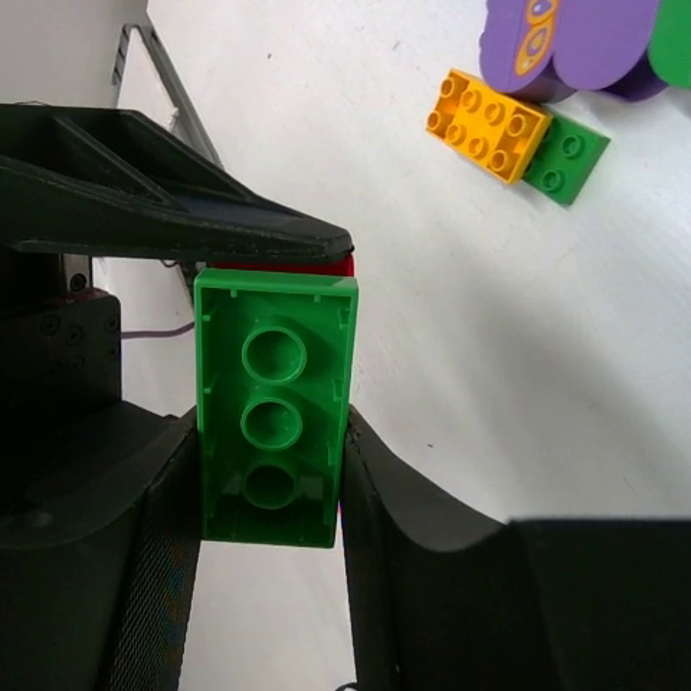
> So how far away from us is the small green brick at (563, 159) in this picture? Answer in cm. Just the number.
25.0
> So how far away from us is the loose orange brick at (487, 123) in this picture? Answer in cm. Just the number.
25.7
> Planning a pinch grasp: is the small green brick at (563, 159) narrower than the 4.8 centimetres finger gap? Write 1 for yes and 0 for no.
1
